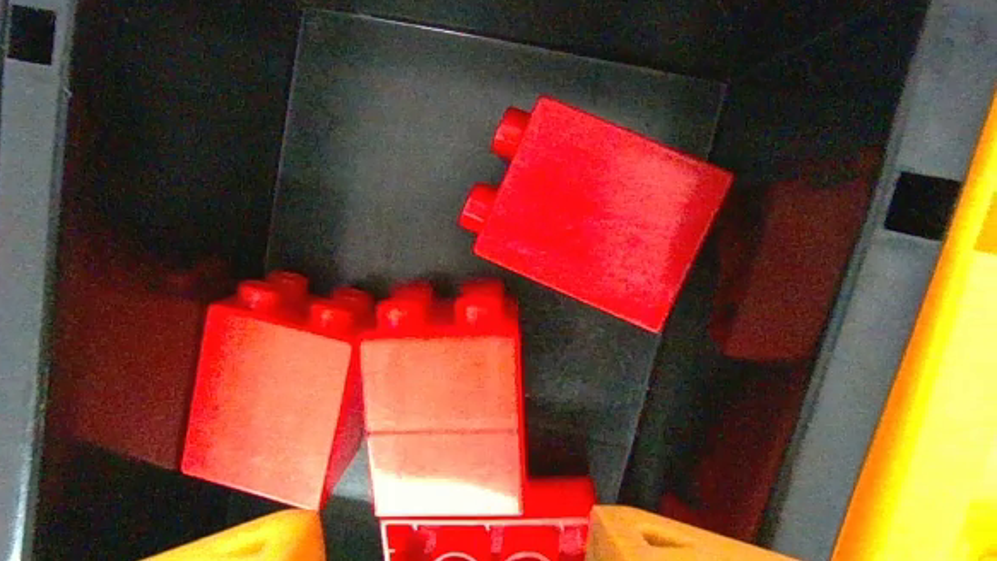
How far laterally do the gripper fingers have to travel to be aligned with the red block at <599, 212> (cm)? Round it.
Right 3 centimetres

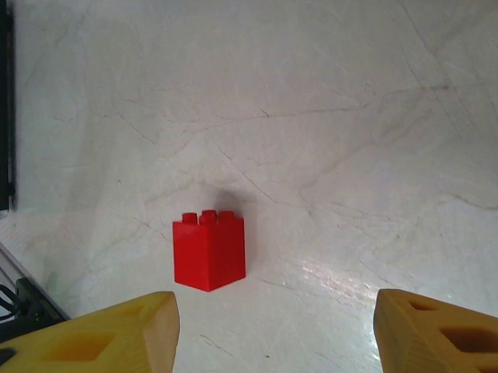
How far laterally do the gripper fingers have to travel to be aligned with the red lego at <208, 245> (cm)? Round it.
Left 4 centimetres

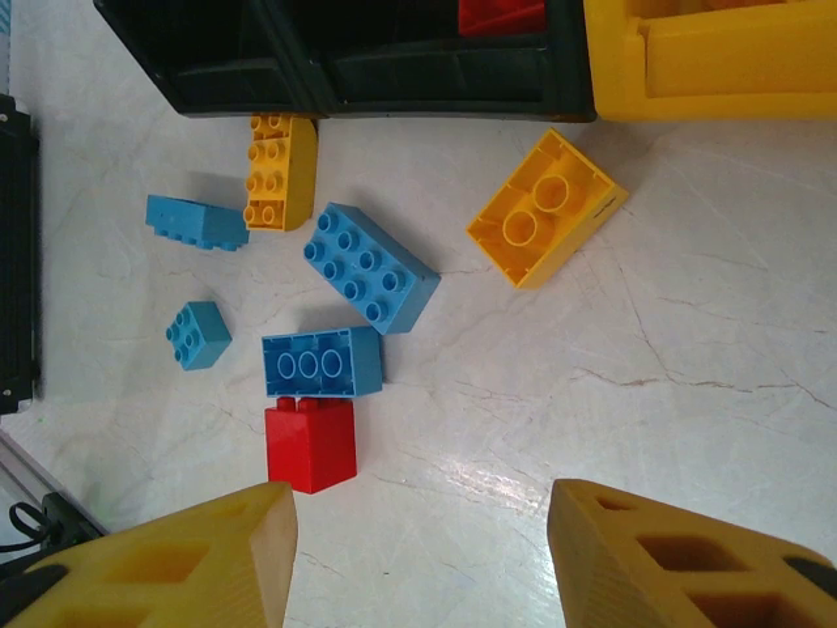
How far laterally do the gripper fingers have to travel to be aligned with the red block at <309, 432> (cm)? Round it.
Left 5 centimetres

